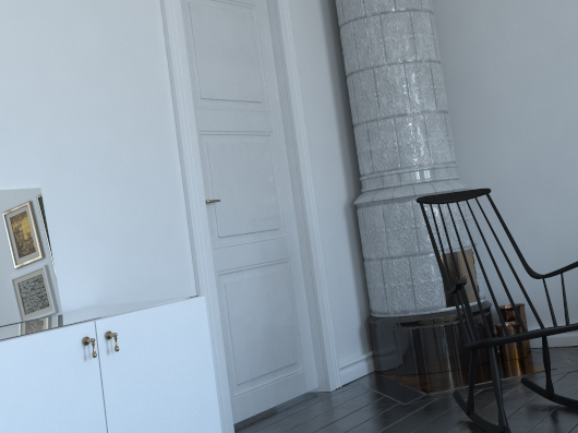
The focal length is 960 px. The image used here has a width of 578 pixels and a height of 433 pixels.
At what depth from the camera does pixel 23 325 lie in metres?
6.19

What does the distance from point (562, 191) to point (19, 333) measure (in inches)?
133

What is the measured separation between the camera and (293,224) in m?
5.53

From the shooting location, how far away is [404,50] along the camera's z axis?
5.67 metres

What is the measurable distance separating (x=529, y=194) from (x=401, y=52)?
46.9 inches

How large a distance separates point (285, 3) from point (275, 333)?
6.25 ft

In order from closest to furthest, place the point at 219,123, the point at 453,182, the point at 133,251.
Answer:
1. the point at 133,251
2. the point at 219,123
3. the point at 453,182

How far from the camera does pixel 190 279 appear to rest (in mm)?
4615

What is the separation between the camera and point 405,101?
5671 millimetres

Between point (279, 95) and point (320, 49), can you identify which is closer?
point (279, 95)

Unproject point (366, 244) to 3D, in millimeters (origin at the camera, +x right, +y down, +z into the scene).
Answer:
(474, 169, 5845)

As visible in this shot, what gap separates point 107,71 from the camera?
14.1 feet

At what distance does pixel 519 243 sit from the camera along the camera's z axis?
5952 mm

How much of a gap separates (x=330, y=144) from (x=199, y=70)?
1235mm

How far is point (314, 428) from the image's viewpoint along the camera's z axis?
4.61m

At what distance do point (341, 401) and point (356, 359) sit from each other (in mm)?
667

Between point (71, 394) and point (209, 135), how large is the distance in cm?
207

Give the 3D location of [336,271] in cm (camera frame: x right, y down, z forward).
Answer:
(28, 32, 577)

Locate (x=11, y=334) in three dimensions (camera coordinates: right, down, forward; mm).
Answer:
(-1641, 689, 5861)

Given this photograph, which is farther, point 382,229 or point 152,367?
point 382,229

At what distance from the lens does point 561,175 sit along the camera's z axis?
5778 mm

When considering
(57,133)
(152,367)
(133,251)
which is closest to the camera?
(152,367)

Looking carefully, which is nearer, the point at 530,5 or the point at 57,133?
the point at 57,133
